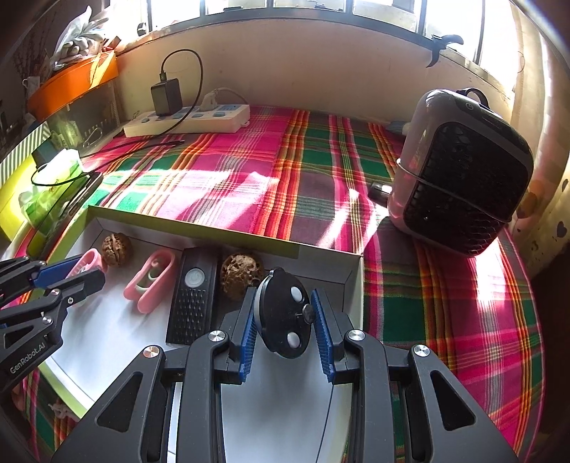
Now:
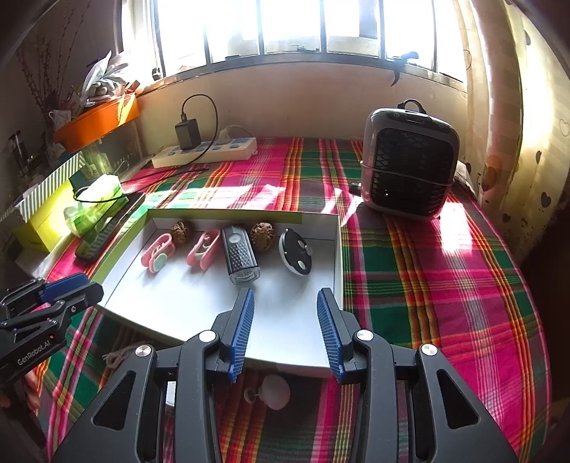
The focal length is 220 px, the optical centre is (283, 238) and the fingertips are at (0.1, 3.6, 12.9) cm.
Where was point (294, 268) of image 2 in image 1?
[278, 350]
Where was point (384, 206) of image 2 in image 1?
[419, 231]
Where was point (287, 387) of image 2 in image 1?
out of view
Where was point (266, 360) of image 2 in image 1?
out of view
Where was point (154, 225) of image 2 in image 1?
[99, 225]
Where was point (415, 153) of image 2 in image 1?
[480, 168]
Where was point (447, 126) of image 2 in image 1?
[524, 141]
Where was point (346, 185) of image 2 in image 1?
[364, 184]
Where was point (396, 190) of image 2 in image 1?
[440, 214]
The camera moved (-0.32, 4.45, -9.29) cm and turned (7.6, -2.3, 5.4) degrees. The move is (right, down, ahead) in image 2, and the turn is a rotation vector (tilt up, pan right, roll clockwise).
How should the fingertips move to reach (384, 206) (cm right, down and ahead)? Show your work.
Same point in image 1: (419, 231)
Lens distortion: too large to triangulate
Estimated depth ≈ 24.9 cm
Right of the camera ≈ 12.6 cm
Down from the camera ≈ -4.1 cm
Offset = (right, down, depth) - fingertips = (12.6, -4.1, 24.9) - (0.1, 3.6, 12.9) = (12.5, -7.7, 12.0) cm
Between the fingers? no
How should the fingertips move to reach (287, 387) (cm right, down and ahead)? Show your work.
Same point in image 1: out of view, so can't triangulate
Estimated depth ≈ 12.2 cm
Right of the camera ≈ 0.3 cm
Down from the camera ≈ 9.9 cm
Offset = (right, down, depth) - fingertips = (0.3, 9.9, 12.2) - (0.1, 3.6, 12.9) = (0.2, 6.3, -0.7) cm
Between the fingers? no
